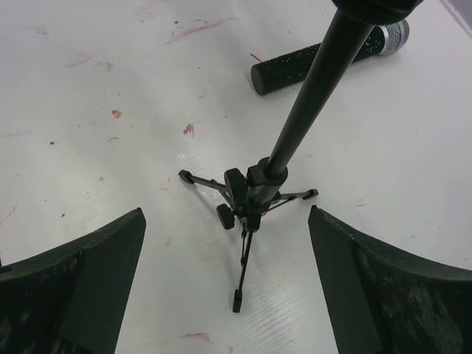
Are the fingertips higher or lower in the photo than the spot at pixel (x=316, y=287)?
Higher.
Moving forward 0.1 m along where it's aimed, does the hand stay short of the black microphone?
Yes.
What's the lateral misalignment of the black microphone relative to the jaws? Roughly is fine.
Right 0.05 m.
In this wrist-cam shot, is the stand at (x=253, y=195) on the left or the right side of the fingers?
Right.
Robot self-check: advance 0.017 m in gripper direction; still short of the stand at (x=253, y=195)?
Yes.
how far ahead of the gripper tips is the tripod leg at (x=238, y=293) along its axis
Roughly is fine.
0.02 m.
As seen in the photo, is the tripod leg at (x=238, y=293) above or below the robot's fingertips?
Below.
